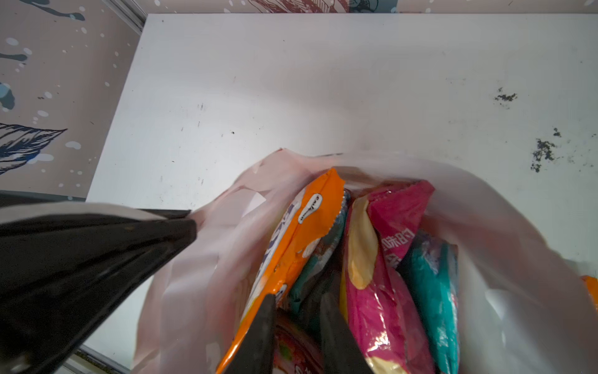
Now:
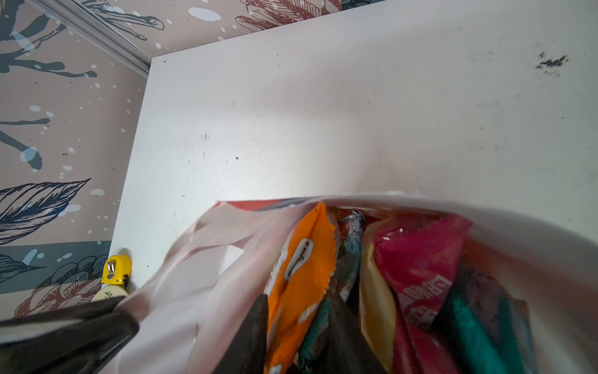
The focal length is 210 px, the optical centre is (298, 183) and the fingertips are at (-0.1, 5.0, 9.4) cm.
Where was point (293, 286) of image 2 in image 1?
[303, 227]
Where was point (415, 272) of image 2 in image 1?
[392, 225]
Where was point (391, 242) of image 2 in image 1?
[380, 200]
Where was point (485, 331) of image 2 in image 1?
[431, 268]
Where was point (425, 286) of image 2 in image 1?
[397, 237]
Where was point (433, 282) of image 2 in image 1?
[403, 233]
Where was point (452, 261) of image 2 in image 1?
[417, 218]
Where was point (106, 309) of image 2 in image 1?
[180, 216]
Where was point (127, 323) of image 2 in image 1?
[193, 229]
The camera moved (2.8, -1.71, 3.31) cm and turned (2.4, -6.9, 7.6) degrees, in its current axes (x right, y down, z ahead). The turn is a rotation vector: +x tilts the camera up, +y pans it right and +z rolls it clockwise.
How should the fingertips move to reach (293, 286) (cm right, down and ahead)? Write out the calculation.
Match in image 1: (303, 227)
Lens distortion: small
Corrected for the turn = (303, 227) rotated by (-2.4, 6.9, -7.6) degrees = (335, 234)
Disparity in y = 234 - 286 = -52 px
Pixels from centre = 234 - 183 = 51 px
Depth = (focal length · move down - pixels from centre · move ahead) / disparity = (210 · (-1.71) - 51 · 3.31) / (-52) = (-359.1 - 168.81) / (-52) = -527.91 / (-52) = 10.2 cm
Right of the camera ≈ -0.2 cm
Down from the camera ≈ 4.7 cm
Offset = (right, down, depth) - fingertips = (-0.2, 4.7, 10.2) - (-0.1, 5.0, 9.4) = (-0.1, -0.3, 0.8) cm
Between the fingers? maybe
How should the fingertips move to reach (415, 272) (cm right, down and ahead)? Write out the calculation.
Match in image 1: (392, 225)
Lens distortion: small
Corrected for the turn = (392, 225) rotated by (-2.4, 6.9, -7.6) degrees = (431, 222)
Disparity in y = 222 - 272 = -50 px
Pixels from centre = 222 - 183 = 39 px
Depth = (focal length · move down - pixels from centre · move ahead) / disparity = (210 · (-1.71) - 39 · 3.31) / (-50) = (-359.1 - 129.09) / (-50) = -488.19 / (-50) = 9.8 cm
Right of the camera ≈ 5.5 cm
Down from the camera ≈ 3.9 cm
Offset = (right, down, depth) - fingertips = (5.5, 3.9, 9.8) - (-0.1, 5.0, 9.4) = (5.6, -1.1, 0.4) cm
Between the fingers? no
